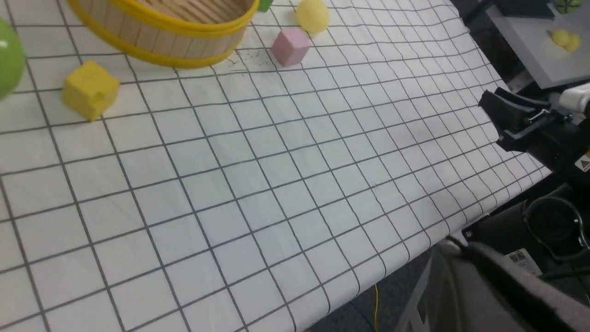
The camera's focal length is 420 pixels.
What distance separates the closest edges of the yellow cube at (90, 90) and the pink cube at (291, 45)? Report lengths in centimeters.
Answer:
23.9
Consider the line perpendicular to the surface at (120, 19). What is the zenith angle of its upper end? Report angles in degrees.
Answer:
89
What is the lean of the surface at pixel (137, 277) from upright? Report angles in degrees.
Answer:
90
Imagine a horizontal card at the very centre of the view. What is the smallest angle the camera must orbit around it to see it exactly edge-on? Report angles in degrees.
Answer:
48
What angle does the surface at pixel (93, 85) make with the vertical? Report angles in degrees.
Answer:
88
